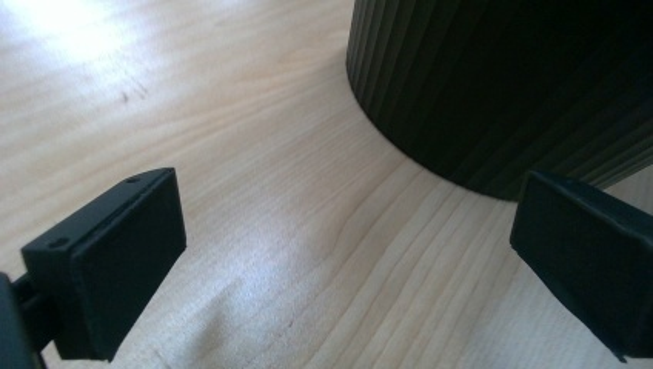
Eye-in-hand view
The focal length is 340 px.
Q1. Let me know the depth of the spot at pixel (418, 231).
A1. 6.4 in

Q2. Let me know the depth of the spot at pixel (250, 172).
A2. 6.6 in

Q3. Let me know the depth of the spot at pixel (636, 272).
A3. 2.4 in

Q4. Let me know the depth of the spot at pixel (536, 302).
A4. 6.0 in

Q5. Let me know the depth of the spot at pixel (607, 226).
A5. 2.6 in

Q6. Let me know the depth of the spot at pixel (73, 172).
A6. 6.0 in

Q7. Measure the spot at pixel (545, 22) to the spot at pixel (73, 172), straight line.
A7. 7.9 in

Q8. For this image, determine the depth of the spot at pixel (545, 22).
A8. 4.3 in

